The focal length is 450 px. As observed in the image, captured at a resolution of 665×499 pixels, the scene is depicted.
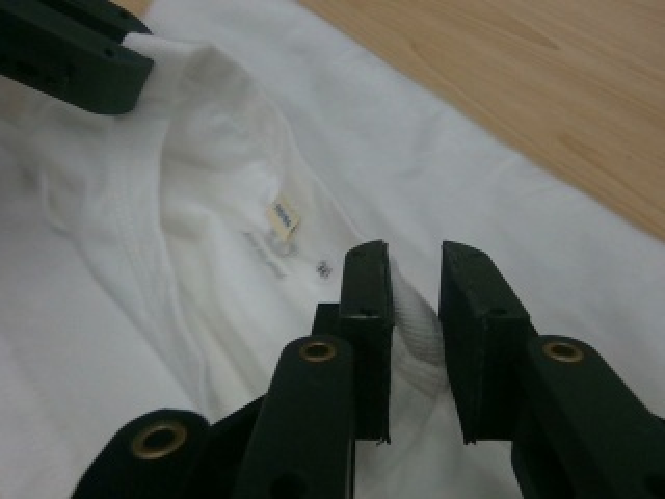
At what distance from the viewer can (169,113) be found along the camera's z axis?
0.498 feet

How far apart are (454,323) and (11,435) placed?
0.461 ft

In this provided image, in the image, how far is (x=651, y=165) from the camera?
0.180 m

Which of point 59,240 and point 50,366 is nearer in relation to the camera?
point 50,366

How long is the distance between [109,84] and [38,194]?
0.324ft

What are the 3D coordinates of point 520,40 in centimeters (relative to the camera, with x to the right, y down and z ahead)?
(9.8, -10.9, 22.7)

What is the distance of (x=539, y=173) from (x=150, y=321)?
0.152 m

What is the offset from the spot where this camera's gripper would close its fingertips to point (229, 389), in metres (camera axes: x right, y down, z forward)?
(-0.047, 0.032, 0.014)

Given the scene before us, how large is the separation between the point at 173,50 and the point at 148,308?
0.081m

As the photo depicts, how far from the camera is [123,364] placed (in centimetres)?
15.3

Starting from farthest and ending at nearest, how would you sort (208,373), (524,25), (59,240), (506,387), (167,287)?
(524,25) > (59,240) > (167,287) > (208,373) > (506,387)

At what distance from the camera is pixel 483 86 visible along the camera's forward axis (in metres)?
0.211

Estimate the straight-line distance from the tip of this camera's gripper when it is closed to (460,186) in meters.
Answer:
0.079

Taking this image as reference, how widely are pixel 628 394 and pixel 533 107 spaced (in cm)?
17.7

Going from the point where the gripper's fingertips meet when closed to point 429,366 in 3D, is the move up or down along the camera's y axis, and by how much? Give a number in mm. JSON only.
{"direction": "down", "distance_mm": 21}

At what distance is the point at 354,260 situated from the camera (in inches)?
3.60

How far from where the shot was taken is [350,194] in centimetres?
18.1

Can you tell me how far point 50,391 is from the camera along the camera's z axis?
0.151 meters

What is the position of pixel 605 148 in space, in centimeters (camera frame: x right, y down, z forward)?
(11.9, -4.4, 18.6)

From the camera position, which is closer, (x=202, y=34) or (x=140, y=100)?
(x=140, y=100)

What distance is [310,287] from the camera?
147mm

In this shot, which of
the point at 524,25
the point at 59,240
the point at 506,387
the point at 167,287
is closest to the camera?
the point at 506,387

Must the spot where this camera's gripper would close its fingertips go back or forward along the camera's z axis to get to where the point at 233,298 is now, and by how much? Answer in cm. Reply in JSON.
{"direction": "forward", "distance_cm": 4.0}

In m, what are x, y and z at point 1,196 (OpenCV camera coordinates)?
(-0.133, -0.021, 0.194)

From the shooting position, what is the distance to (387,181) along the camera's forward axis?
0.597ft

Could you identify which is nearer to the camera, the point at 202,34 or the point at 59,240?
the point at 59,240

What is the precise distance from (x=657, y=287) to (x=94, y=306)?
0.193 metres
